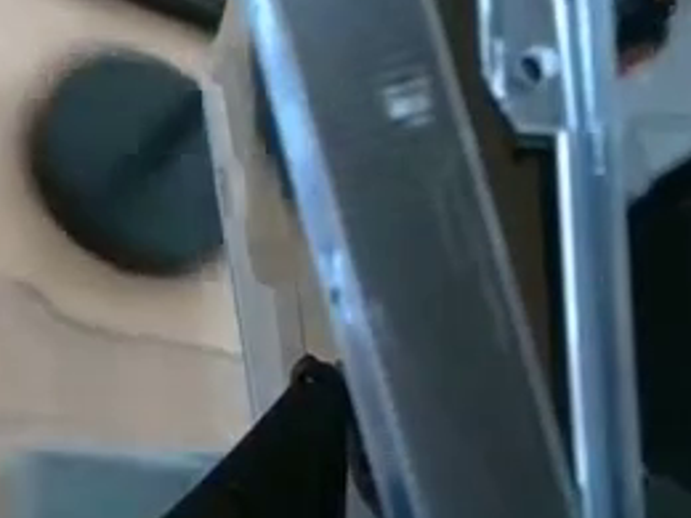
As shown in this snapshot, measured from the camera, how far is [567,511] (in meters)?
0.069

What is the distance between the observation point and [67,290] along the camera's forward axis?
468mm

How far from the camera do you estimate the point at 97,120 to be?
51.2 centimetres

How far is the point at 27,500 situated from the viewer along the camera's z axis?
0.399m

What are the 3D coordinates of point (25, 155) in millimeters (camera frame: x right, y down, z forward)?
(-185, -60, 492)

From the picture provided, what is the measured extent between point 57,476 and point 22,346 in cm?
6.9

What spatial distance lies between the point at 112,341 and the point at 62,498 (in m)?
0.093

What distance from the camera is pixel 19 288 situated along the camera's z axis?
0.449 m

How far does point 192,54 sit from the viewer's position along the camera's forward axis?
0.643 metres

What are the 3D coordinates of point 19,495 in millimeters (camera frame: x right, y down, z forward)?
(-152, 111, 399)

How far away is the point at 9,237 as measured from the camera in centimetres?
45.9

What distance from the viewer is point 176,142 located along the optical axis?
1.802ft

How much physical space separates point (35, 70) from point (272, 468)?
507 mm

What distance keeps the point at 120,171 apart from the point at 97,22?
14.2 centimetres

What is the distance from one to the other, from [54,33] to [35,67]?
37 mm

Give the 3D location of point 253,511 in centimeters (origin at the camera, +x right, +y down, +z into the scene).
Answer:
(-0.7, 2.0, 6.8)

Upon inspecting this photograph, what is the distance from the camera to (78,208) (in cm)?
47.8
